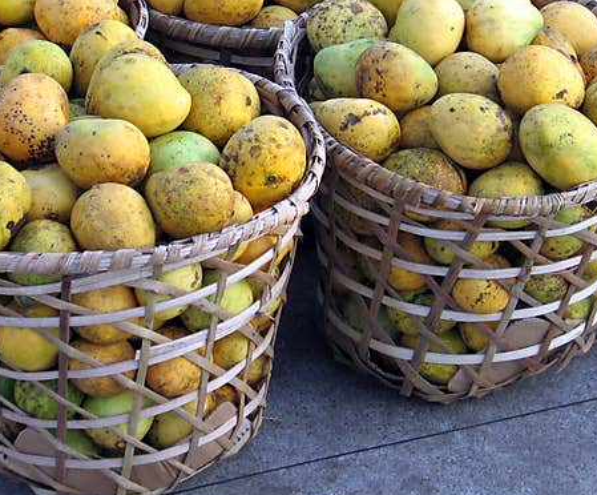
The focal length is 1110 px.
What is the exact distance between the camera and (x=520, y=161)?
83.8 inches

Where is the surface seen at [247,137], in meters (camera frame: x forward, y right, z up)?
(1.94, -0.09, 0.19)

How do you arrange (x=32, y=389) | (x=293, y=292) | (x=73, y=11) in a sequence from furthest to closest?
1. (x=293, y=292)
2. (x=73, y=11)
3. (x=32, y=389)

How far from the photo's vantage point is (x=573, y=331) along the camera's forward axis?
228cm

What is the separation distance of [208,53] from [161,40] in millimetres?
134

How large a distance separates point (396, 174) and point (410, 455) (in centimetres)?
58

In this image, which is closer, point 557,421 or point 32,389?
point 32,389

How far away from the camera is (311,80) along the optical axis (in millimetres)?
2386

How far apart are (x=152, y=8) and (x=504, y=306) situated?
43.7 inches

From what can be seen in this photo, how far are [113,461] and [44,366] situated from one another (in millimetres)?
233

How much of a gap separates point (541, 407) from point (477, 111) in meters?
0.67

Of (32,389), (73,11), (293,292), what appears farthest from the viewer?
(293,292)

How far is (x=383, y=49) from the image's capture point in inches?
86.6

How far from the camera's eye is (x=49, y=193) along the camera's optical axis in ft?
6.16

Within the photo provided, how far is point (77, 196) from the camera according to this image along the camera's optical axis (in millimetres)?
1919

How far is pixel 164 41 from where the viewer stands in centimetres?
267

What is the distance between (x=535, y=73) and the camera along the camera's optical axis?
2.11 metres

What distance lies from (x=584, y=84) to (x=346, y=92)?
48 cm

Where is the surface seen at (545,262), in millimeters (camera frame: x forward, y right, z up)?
(2104, 463, -28)

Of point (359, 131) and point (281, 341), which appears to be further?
point (281, 341)

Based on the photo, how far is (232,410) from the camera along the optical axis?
206 cm

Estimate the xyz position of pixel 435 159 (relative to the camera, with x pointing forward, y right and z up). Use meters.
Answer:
(2.10, 0.26, 0.17)
